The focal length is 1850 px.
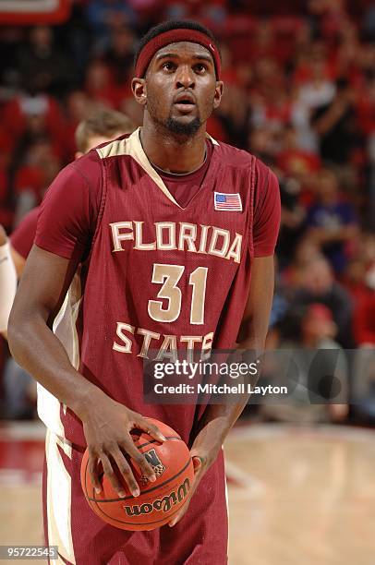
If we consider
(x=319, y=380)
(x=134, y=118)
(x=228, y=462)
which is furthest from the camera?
(x=134, y=118)

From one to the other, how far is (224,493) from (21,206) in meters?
13.8

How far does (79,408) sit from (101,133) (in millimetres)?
3807

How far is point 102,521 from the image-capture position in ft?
16.0

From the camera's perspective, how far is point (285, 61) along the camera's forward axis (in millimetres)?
24437

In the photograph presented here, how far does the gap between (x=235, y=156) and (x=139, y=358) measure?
74cm

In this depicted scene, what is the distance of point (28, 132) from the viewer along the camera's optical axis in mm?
20141

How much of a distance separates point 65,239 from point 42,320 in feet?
0.72

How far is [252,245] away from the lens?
5152 mm

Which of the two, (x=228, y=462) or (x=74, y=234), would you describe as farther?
(x=228, y=462)

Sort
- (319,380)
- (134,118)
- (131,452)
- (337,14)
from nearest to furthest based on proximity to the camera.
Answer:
(131,452) → (319,380) → (134,118) → (337,14)

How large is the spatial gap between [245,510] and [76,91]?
10.3 meters

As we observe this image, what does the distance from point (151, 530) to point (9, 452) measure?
1034 cm

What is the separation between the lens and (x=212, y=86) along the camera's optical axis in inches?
192

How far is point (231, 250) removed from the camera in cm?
497

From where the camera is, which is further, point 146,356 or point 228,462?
point 228,462

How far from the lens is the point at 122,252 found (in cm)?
478

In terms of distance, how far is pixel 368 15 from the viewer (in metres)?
25.2

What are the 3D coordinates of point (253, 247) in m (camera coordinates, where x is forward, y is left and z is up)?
(5.19, -0.19, 0.10)

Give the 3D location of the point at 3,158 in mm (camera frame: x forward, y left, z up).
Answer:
(20031, 1998, 1347)

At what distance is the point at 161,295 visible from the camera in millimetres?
4832

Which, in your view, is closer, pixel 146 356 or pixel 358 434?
pixel 146 356

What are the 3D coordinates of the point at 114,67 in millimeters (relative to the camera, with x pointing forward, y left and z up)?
(22234, 884, 2584)
